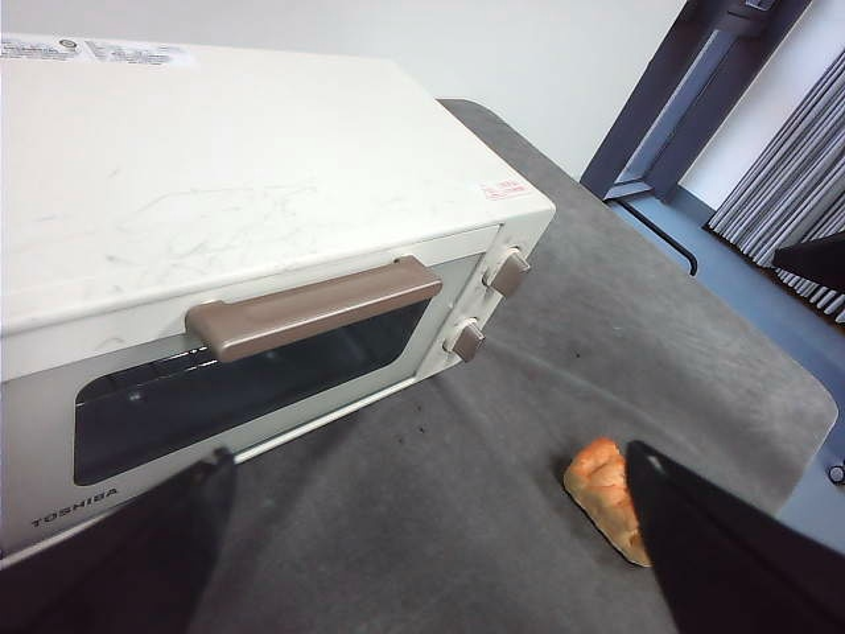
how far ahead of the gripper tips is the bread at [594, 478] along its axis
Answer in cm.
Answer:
The bread at [594, 478] lies ahead of the gripper tips, along the gripper axis, by 31.7 cm.
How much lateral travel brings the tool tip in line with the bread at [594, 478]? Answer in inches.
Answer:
The left-right offset of the bread at [594, 478] with respect to the end effector is 5.3 in right.
